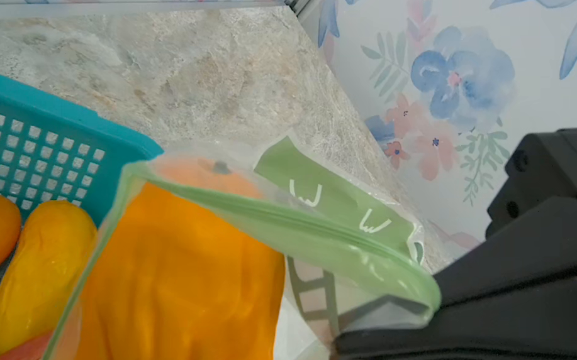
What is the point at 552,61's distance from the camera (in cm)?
58.3

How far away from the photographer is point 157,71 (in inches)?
18.91

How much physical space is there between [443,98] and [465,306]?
618 millimetres

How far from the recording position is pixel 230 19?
0.611m

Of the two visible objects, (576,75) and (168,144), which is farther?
(576,75)

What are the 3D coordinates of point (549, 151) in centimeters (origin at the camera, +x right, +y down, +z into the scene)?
(8.4, -0.9, 14.1)

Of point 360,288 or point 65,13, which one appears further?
point 65,13

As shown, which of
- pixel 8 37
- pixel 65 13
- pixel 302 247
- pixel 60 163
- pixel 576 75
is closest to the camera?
pixel 302 247

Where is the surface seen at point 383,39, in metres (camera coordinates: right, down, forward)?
(0.159, -0.224, 0.714)

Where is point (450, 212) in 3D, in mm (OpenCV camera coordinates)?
(271, 50, 731)

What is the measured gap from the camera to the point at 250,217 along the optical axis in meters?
0.112

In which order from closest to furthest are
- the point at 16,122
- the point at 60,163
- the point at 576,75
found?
the point at 16,122 → the point at 60,163 → the point at 576,75

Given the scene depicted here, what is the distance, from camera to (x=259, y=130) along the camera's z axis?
1.786 ft

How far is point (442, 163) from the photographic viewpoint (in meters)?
0.715

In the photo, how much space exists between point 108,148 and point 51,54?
18.4cm

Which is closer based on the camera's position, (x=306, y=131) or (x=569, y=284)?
(x=569, y=284)

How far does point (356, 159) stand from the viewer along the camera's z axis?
2.132 ft

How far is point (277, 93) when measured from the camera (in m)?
0.601

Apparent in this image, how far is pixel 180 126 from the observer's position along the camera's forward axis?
46.6 centimetres

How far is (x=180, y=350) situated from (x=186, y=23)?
502 millimetres

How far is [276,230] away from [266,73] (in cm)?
52.1

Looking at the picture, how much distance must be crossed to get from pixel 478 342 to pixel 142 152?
0.248m
